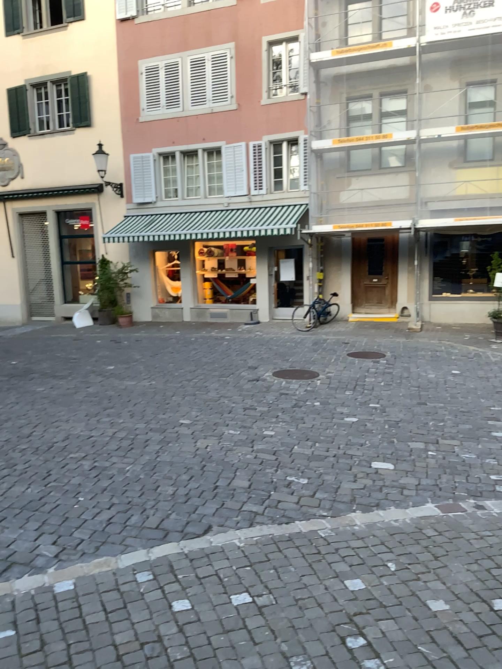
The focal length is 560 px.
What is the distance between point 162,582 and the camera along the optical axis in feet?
10.8

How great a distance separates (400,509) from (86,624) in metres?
2.39

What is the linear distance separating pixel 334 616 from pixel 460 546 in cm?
119

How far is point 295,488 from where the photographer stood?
182 inches

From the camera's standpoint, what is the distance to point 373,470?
4.97 metres

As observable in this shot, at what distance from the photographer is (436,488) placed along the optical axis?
15.0 ft

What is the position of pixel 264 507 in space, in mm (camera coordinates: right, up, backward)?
(109, -1386, -4301)

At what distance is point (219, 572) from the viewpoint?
3.40 m

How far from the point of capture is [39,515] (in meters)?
4.16

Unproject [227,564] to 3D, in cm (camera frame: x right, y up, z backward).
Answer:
(-14, -148, -349)

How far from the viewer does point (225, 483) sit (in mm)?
4719

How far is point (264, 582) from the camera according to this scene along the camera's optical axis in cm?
327

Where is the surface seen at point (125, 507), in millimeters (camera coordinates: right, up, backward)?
(-956, -1383, -4293)

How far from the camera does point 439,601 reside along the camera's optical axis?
3.06 meters
